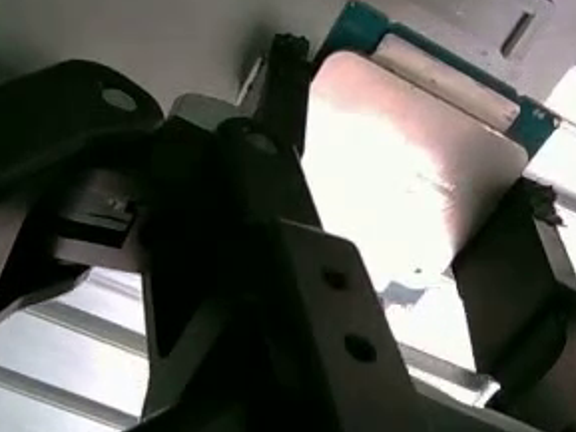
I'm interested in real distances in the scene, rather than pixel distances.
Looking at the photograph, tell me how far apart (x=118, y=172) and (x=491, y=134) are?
0.069 metres

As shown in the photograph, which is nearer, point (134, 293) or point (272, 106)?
point (272, 106)

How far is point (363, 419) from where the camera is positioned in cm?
7.0

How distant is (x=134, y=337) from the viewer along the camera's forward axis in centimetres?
28.5

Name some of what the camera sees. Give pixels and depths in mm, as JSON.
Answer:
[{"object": "cpu", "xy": [405, 180], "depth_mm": 145}]

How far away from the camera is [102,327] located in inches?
11.13

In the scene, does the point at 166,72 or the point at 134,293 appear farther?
the point at 134,293

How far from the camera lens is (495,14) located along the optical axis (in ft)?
0.619

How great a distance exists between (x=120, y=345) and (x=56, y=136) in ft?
0.659

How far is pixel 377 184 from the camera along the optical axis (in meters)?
0.146

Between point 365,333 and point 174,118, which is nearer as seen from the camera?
point 365,333

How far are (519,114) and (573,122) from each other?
9.5 centimetres

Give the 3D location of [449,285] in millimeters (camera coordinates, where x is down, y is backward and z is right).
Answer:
(23, -257, 53)

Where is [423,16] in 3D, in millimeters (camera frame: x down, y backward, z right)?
(-50, -195, 34)

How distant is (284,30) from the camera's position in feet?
0.686

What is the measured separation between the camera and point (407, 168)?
0.144 meters

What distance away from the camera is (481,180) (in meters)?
0.144

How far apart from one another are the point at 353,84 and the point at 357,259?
2.06 inches
